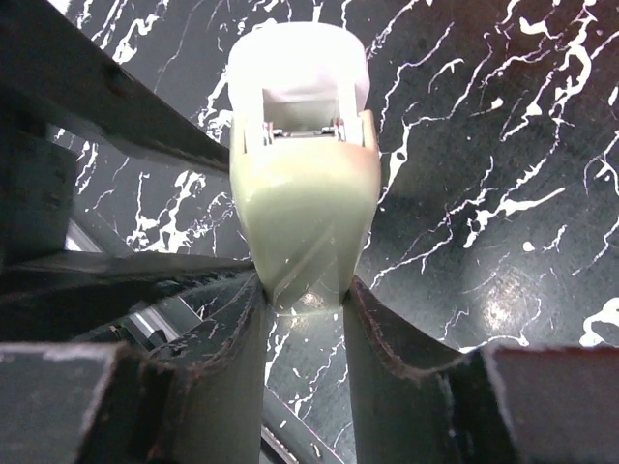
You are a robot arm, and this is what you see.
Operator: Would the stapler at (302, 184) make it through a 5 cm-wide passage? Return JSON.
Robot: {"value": true}
